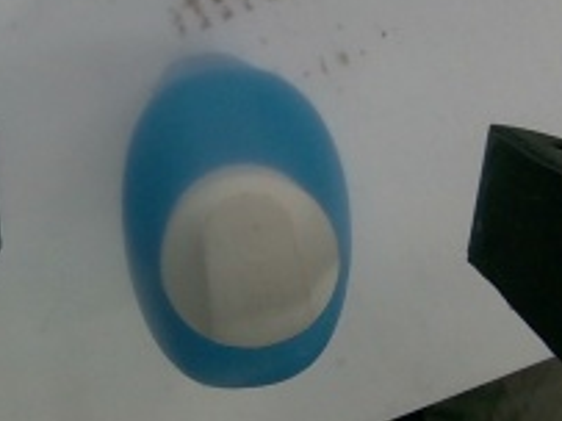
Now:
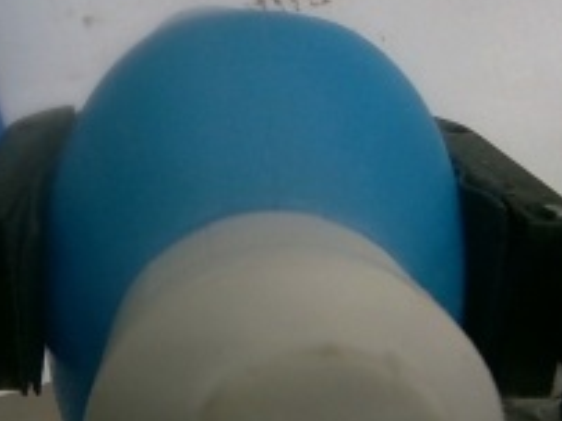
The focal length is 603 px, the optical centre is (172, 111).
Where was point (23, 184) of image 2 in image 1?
on the gripper
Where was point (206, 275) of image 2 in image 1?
moved
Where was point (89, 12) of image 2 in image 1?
out of view
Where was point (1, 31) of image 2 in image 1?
out of view
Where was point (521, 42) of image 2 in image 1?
out of view
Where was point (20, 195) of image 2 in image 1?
on the gripper
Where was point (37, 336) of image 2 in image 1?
on the gripper
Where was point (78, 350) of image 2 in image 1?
on the gripper
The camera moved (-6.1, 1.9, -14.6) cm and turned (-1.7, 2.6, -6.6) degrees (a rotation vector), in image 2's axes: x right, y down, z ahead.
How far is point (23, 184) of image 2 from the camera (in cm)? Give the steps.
Match in image 1: it moves with the camera, so can't triangulate
Depth ≈ 8.2 cm
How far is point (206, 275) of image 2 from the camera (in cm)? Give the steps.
Match in image 1: it moved, so can't triangulate
Depth ≈ 5.9 cm
